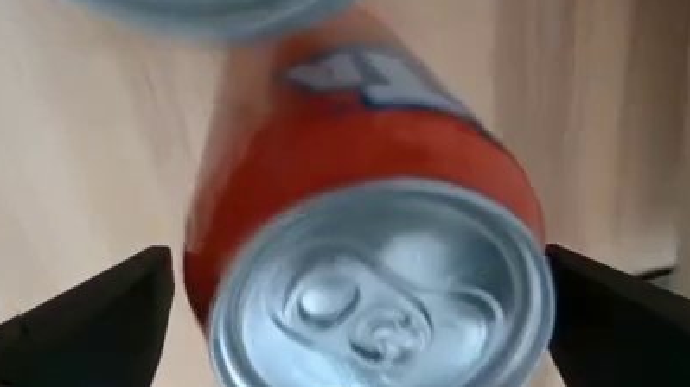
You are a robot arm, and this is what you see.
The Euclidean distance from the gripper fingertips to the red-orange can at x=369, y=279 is 2.6 centimetres.
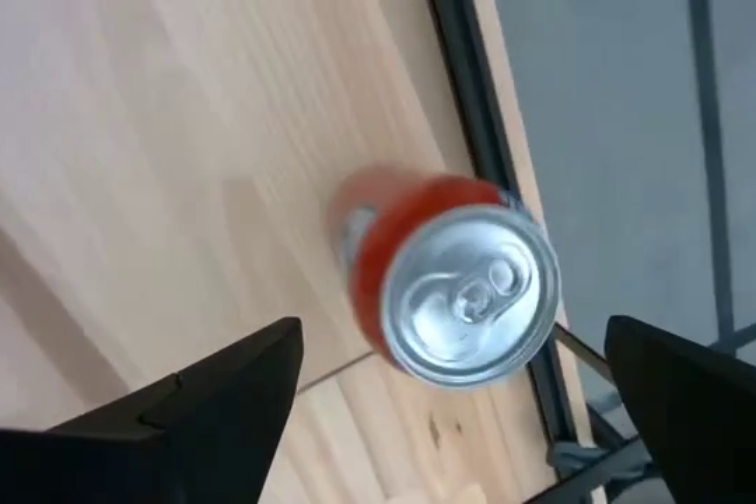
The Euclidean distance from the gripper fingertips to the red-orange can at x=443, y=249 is 2.6 centimetres.
